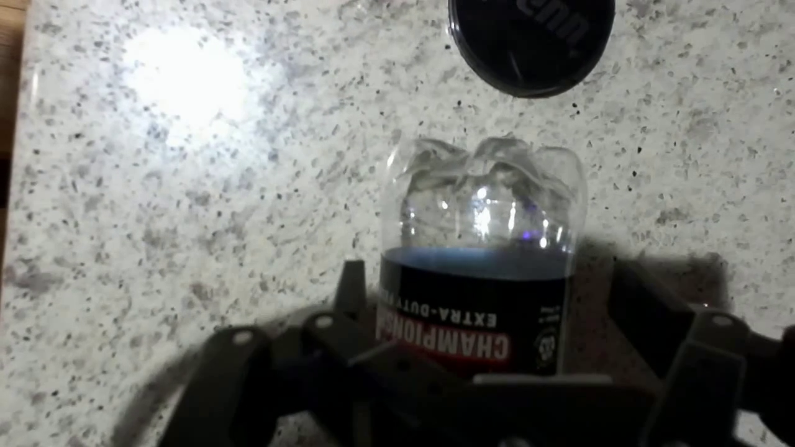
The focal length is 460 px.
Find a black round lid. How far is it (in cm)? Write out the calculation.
Location: (534, 43)
Endpoints: (458, 49), (604, 49)
Size in pixels = 604 - 458 = 146 px
True size ≈ 7.0 cm
Depth = focal length * true size / size in pixels = 460 * 7.0 / 146 = 22.1 cm
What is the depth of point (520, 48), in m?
0.207
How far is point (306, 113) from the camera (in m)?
0.205
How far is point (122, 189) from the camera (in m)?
0.197
